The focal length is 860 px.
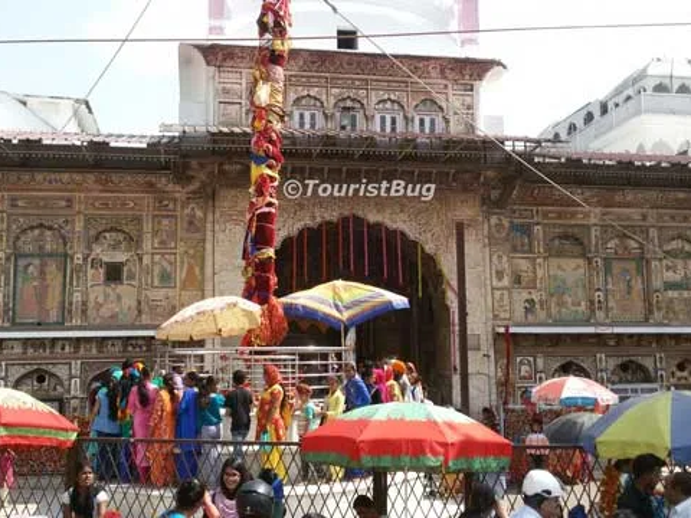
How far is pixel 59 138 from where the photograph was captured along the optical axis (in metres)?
20.0

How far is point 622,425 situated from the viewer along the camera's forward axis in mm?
7059

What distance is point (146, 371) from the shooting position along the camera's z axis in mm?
11406

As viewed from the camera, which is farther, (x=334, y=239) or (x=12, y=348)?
(x=334, y=239)

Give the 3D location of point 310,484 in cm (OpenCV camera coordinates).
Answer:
(-46, 292, 1116)

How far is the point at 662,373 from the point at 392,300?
11675mm

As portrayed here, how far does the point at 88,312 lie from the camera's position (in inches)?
791

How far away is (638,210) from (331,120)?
8348 mm

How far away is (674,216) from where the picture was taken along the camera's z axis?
2294cm

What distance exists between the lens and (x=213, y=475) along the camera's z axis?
10.5m

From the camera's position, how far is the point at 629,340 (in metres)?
22.2

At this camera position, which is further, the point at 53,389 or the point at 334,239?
the point at 334,239

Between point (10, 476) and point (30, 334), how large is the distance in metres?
6.92

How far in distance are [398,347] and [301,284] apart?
11.3 ft

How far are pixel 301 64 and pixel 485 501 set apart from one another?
17643mm

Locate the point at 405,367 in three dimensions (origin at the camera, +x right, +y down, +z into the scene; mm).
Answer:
(909, 1656, 13168)

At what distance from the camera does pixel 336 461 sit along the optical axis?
21.3 ft

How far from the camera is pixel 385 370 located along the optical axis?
13.0 meters

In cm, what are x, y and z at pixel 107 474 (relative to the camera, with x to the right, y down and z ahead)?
(-318, 288, 1143)

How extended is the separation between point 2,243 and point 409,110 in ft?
34.8
